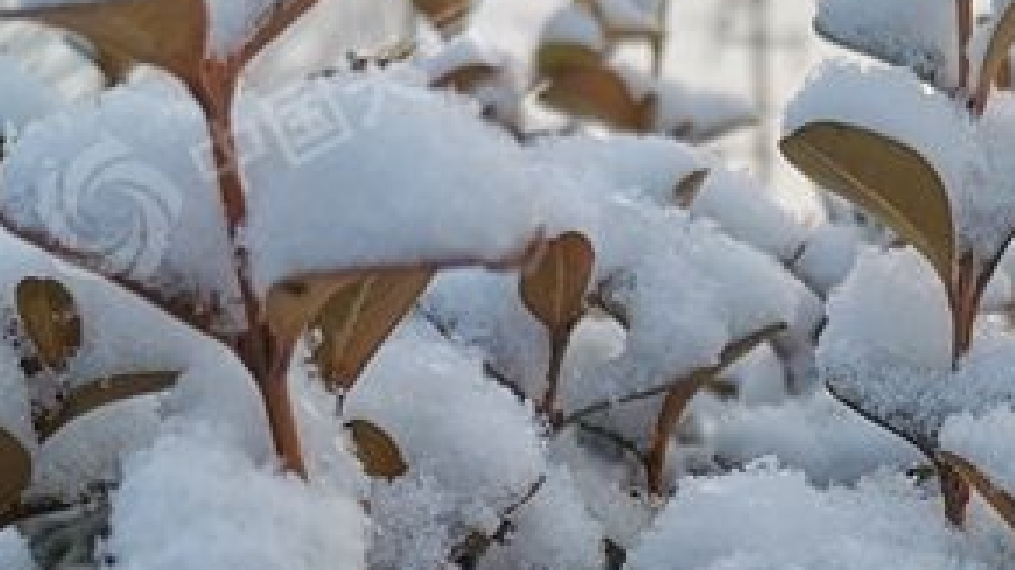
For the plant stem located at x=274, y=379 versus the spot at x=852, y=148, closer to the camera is the plant stem located at x=274, y=379.
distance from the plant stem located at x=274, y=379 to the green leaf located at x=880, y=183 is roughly 3.7 inches
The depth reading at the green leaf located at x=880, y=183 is 15.7 inches.
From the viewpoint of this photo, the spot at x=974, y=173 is 16.1 inches away.
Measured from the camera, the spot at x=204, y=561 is 12.3 inches away.
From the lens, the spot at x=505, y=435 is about 15.6 inches away.
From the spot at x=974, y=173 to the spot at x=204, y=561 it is 5.3 inches.
